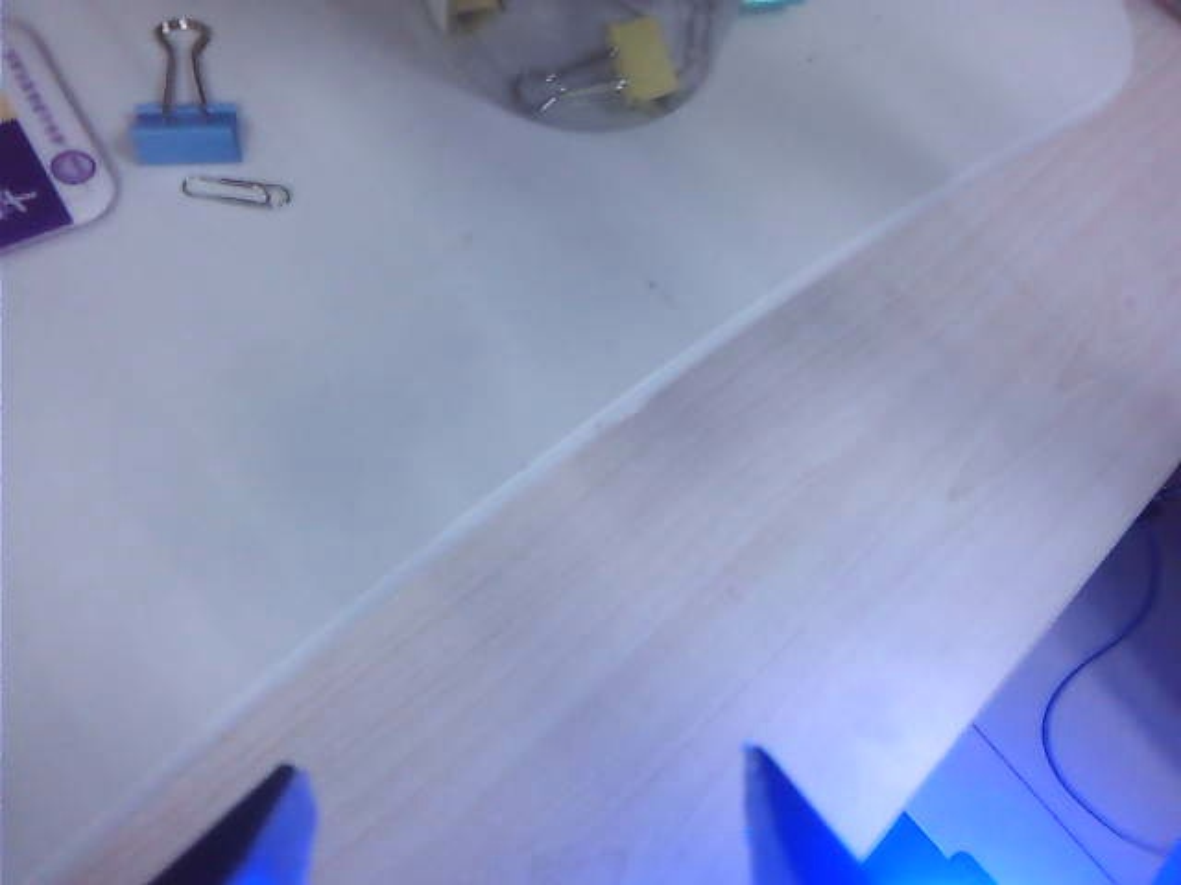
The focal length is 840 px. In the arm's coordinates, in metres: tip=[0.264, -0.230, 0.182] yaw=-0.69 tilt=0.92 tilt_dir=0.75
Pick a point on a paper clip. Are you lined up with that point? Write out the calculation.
Paper clip: pixel (240, 192)
Going straight down, the gripper lands at: (471, 791)
Error right in the picture ≈ -0.077 m
Error up in the picture ≈ 0.150 m
Picture right, in the arm's axes = (cos(yaw), sin(yaw)) = (cos(-0.69), sin(-0.69)) = (0.771, -0.637)
Picture up, in the arm's axes = (-sin(yaw), cos(yaw)) = (0.637, 0.771)
Move = error right · picture right + error up · picture up = -0.077 · (0.771, -0.637) + 0.150 · (0.637, 0.771) = (0.036, 0.165) m
New position = tip + move = (0.264, -0.230) + (0.036, 0.165) = (0.300, -0.065) m
Distance to move = √(0.036² + 0.165²) = 0.169 m
Lined up (within 0.02 m)? 0.169 ≥ 0.02, so no
